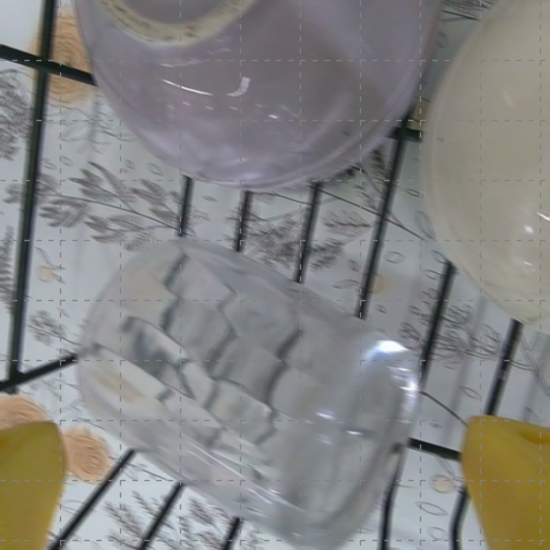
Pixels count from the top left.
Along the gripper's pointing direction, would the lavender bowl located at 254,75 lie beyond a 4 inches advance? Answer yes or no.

No.

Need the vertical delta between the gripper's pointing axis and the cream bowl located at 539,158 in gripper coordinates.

2.0 inches up.

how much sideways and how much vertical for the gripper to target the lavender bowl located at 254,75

0.1 inches left, then 2.6 inches up.

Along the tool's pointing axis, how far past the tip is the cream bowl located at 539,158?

1.2 inches.

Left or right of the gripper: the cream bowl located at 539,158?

Right.

